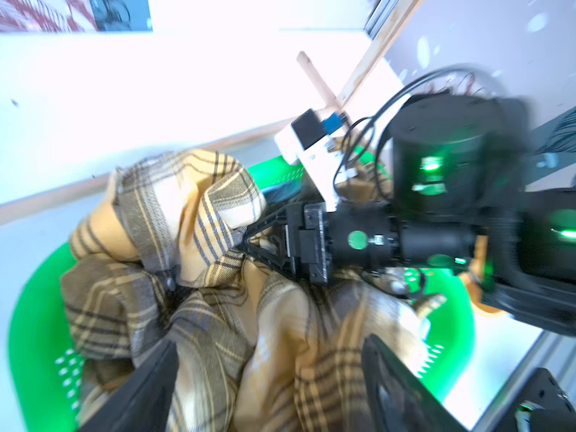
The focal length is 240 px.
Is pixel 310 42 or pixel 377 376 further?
pixel 310 42

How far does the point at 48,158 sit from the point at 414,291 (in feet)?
1.351

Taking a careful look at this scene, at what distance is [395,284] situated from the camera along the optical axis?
20.3 centimetres

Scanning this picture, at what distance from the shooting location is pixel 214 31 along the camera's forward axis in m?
0.472

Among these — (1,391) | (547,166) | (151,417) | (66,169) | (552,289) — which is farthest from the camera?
(547,166)

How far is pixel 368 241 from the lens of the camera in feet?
0.607

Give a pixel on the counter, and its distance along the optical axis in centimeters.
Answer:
(109, 94), 32.3 centimeters

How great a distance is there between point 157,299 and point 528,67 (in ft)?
2.347

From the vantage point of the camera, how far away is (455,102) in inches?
6.25

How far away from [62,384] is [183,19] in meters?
0.538

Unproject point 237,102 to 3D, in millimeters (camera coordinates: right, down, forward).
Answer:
(-87, -182, 404)

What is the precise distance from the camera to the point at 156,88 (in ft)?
1.166

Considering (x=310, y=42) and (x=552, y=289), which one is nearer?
(x=552, y=289)

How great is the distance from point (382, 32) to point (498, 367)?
494mm

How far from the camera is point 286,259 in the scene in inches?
8.39

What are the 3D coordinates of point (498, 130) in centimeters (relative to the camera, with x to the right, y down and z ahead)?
(11.1, -4.3, 14.0)

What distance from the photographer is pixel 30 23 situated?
325mm

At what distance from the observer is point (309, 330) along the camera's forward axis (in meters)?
0.175
